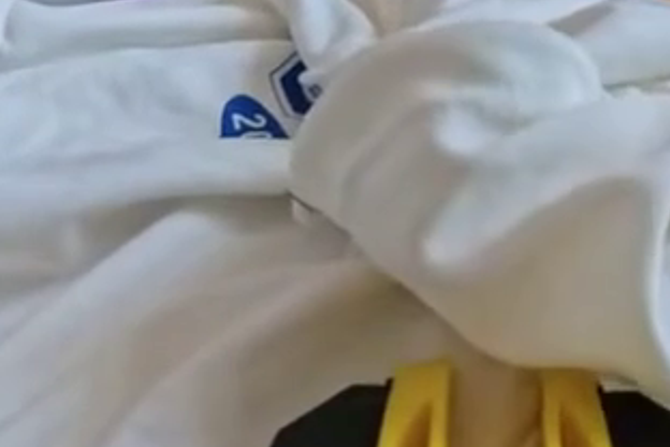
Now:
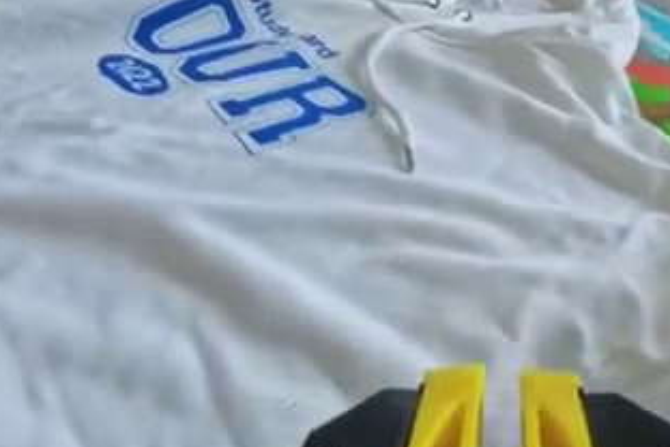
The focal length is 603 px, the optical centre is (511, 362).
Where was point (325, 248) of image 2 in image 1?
out of view
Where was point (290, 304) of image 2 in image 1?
out of view
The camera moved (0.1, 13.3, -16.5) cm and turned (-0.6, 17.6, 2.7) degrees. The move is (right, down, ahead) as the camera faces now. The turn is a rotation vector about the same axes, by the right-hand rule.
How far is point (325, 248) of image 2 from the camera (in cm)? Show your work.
Match in image 1: out of view, so can't triangulate
Estimated depth ≈ 31.8 cm
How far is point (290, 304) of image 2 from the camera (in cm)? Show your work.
Match in image 1: out of view, so can't triangulate
Estimated depth ≈ 28.6 cm
